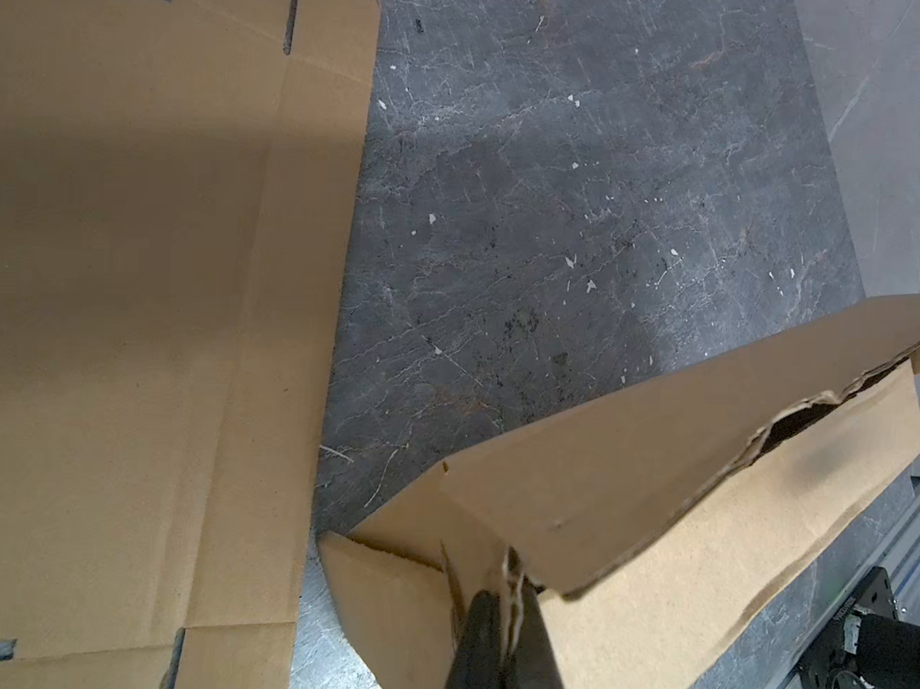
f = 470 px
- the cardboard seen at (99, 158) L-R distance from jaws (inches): left 6.9
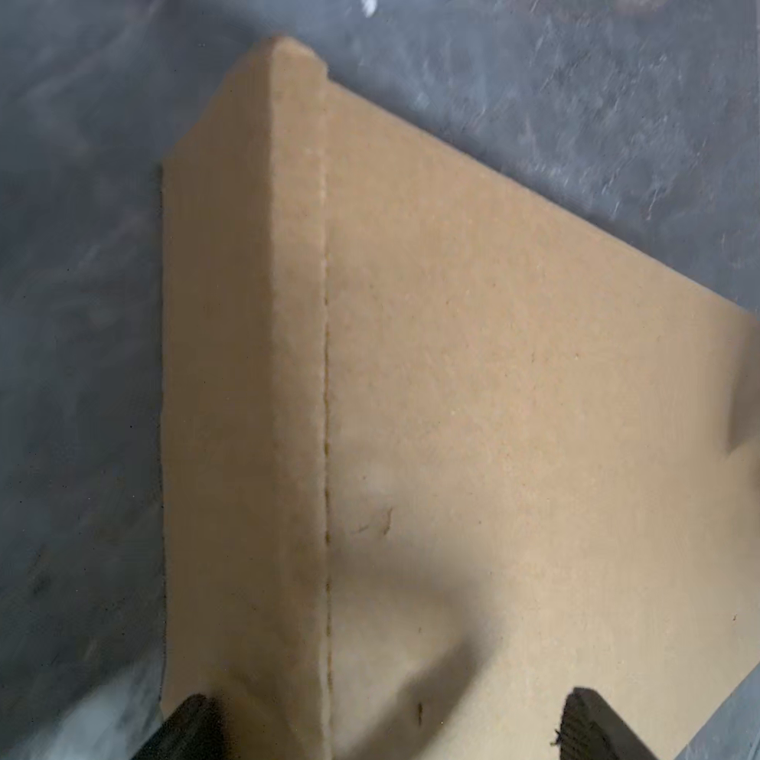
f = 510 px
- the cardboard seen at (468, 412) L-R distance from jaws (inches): right 0.7
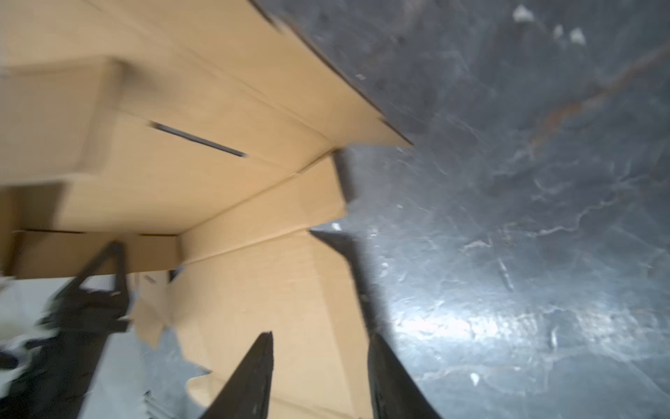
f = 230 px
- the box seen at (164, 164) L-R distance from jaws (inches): left 4.0
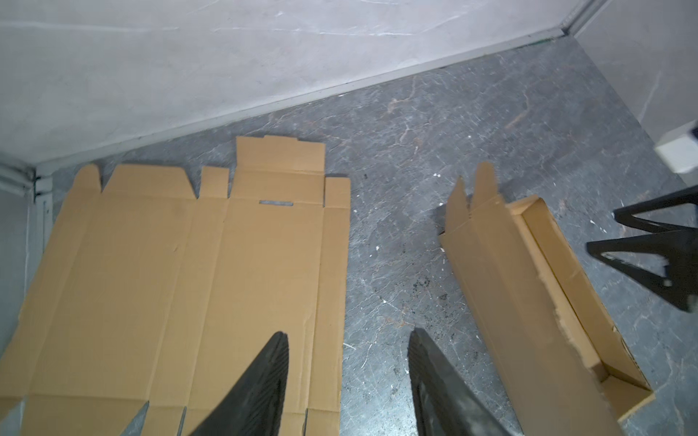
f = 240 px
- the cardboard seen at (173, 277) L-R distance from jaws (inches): left 10.4
